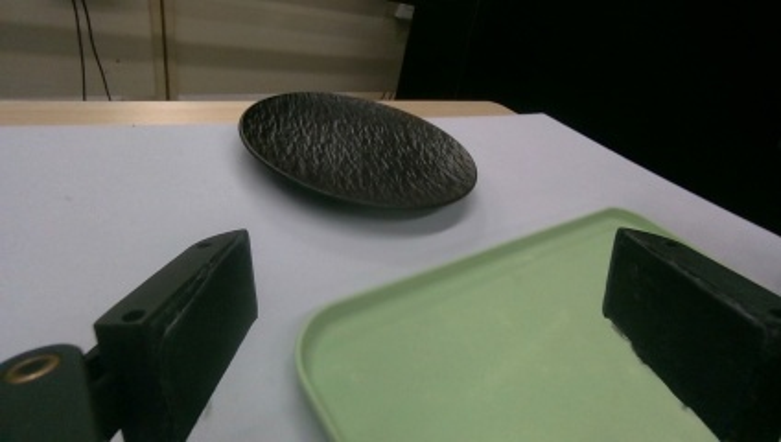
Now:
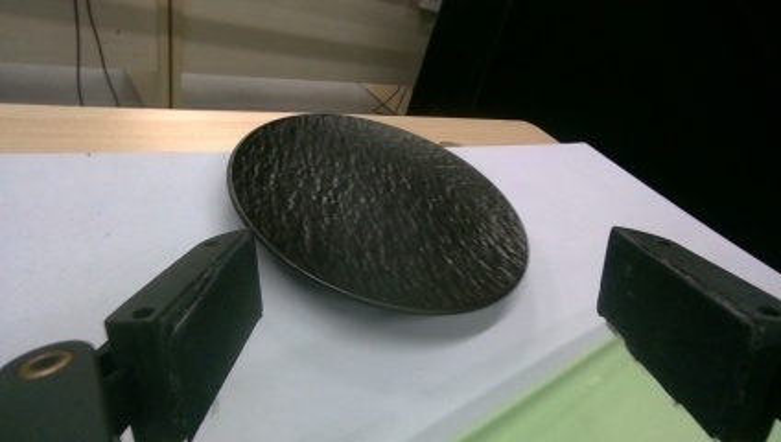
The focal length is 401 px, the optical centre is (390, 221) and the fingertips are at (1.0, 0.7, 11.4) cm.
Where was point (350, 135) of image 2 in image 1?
[332, 107]
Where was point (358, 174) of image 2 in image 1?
[340, 134]
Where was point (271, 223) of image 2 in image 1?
[275, 159]
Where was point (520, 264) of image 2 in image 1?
[469, 184]
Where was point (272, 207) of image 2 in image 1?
[274, 151]
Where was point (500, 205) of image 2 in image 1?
[456, 150]
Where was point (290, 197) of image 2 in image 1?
[287, 147]
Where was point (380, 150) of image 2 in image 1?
[357, 117]
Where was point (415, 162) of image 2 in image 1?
[387, 125]
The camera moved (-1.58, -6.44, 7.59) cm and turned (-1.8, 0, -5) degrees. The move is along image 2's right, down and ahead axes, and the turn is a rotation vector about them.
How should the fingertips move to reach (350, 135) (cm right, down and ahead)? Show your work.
In image 1: (332, 107)
Lens distortion: small
Without the rotation = (332, 107) rotated by (1.8, 0, 5) degrees = (342, 89)
Disparity in y = 89 − 135 = -46 px
Pixels from centre = 89 − 221 = -132 px
Depth = (focal length × move down − pixels from centre × move ahead) / disparity = (401 × (-6.44) − (-132) × 7.59) / (-46) = (-2582.44 − (-1001.88)) / (-46) = -1580.56 / (-46) = 34.4 cm
Right of the camera = (x − centre x) × depth / focal length = (350 − 390) × 34.4 / 401 = -3.4 cm
Down from the camera = (y − centre y) × depth / focal length = (135 − 221) × 34.4 / 401 = -7.4 cm
Offset = (right, down, depth) − fingertips = (-3.4, -7.4, 34.4) − (1.0, 0.7, 11.4) = (-4.4, -8.1, 23.0) cm
Is that point where the fingertips would close? no
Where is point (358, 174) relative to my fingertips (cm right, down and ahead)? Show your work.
In image 1: (340, 134)
Lens distortion: small
Without the rotation = (340, 134) rotated by (1.8, 0, 5) degrees = (348, 117)
Disparity in y = 117 − 174 = -57 px
Pixels from centre = 117 − 221 = -104 px
Depth = (focal length × move down − pixels from centre × move ahead) / disparity = (401 × (-6.44) − (-104) × 7.59) / (-57) = (-2582.44 − (-789.36)) / (-57) = -1793.08 / (-57) = 31.5 cm
Right of the camera = (x − centre x) × depth / focal length = (358 − 390) × 31.5 / 401 = -2.5 cm
Down from the camera = (y − centre y) × depth / focal length = (174 − 221) × 31.5 / 401 = -3.7 cm
Offset = (right, down, depth) − fingertips = (-2.5, -3.7, 31.5) − (1.0, 0.7, 11.4) = (-3.5, -4.4, 20.1) cm
Is that point where the fingertips would close? no
